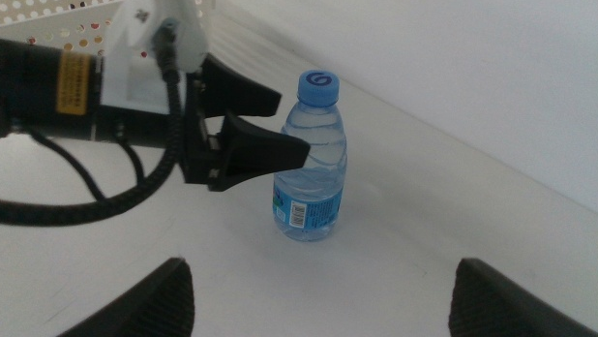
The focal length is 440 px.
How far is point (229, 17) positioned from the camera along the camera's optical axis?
780 mm

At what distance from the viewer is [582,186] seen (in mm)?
484

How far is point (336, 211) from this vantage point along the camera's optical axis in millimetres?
402

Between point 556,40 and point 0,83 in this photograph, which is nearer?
point 0,83

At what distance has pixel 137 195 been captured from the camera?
0.667ft

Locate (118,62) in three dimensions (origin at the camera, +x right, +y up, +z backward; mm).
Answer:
(-103, 60, -252)

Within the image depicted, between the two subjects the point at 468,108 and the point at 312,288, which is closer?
the point at 312,288

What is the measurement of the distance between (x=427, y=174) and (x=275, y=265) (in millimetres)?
215

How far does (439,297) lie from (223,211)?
0.720 feet

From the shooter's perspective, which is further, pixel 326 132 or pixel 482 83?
pixel 482 83

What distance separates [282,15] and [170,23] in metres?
0.483

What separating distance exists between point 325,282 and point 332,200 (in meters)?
0.073

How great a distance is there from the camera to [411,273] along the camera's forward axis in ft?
1.317

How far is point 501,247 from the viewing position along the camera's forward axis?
429 millimetres

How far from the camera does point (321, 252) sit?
0.414 meters

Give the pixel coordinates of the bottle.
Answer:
[313,162]

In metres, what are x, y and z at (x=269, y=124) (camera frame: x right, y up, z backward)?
(-0.037, 0.055, -0.551)

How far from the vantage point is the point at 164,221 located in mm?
426
